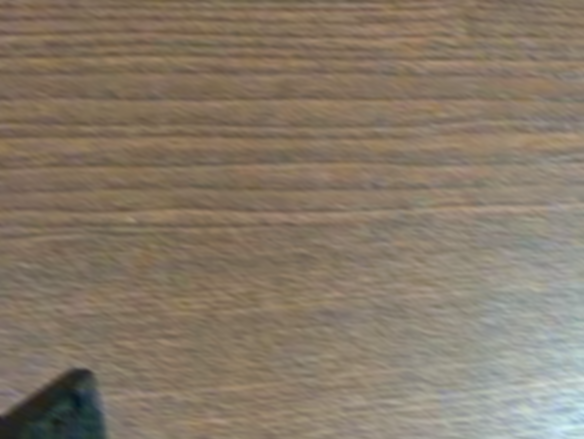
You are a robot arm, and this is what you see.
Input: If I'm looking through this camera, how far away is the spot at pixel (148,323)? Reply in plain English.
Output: Estimated at 20.9 centimeters.
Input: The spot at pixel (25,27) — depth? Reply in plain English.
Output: It's about 19.9 centimeters away.
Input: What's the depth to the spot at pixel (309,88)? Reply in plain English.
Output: The camera is 20.6 centimeters from the spot at pixel (309,88).
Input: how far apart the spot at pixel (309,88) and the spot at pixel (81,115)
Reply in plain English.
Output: Roughly 6.3 centimeters in a straight line.
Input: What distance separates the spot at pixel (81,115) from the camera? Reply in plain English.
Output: About 20.2 centimeters.
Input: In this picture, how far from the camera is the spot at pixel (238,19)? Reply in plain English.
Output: Depth: 20.3 centimeters.
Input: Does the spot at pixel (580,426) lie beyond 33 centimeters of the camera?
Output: no
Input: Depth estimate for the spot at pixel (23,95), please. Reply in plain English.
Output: Close to 20.1 centimeters.
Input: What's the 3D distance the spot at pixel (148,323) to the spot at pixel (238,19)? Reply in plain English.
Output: It comes to 8.8 centimeters.
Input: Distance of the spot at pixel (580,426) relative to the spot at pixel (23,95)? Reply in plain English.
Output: The distance is about 18.9 centimeters.
